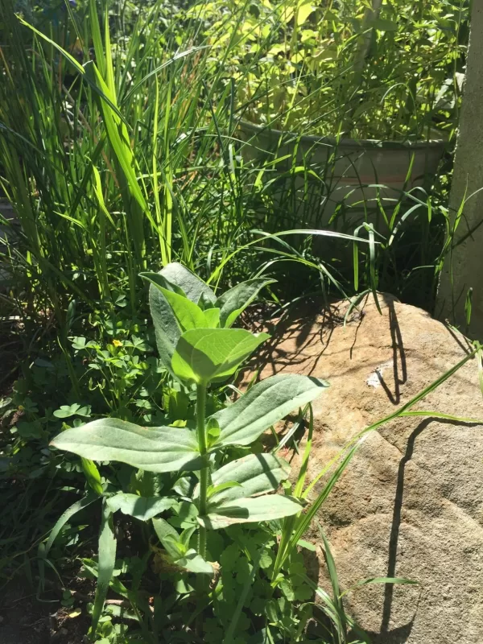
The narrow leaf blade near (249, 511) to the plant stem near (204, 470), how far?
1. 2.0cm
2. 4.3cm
2.
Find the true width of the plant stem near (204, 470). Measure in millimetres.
5mm
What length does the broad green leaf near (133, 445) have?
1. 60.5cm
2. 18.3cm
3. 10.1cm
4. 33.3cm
3.
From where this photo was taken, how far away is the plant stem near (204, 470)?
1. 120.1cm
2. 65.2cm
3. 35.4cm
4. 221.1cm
2.
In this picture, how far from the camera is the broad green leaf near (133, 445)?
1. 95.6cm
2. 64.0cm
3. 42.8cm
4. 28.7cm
2.
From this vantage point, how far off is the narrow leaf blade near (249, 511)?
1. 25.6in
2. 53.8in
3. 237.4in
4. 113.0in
1.
